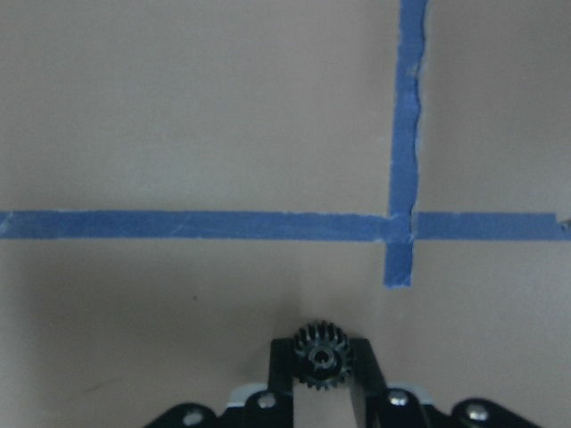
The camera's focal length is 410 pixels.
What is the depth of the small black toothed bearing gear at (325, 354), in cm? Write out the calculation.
True size ≈ 1.9 cm
Endpoints: (297, 357), (352, 352)
Size in the image = √((352 − 297)² + (357 − 352)²) = 55 px
Distance from the camera = focal length × true size ÷ size in the image = 410 × 1.9 ÷ 55 = 14.2 cm
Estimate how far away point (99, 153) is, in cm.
14.1
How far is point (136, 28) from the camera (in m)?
0.134
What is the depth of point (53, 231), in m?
0.146
